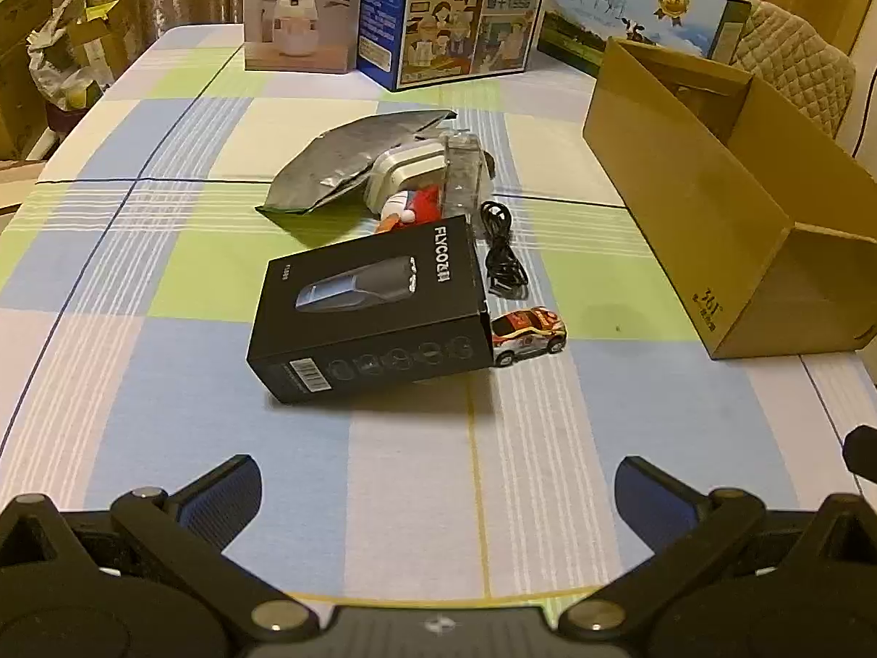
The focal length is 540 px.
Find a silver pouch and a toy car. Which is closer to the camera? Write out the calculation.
Silver pouch: pixel (353, 161), depth ≈ 41.1 cm
Toy car: pixel (528, 335), depth ≈ 34.7 cm
Compare the depths: 34.7 < 41.1
Closer to the camera: toy car
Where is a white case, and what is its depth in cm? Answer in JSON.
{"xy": [407, 172], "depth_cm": 40.1}
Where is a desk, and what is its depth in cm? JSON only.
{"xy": [92, 321], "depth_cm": 33.0}
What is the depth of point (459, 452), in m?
0.304
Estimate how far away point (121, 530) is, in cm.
7.8
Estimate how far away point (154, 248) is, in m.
0.385
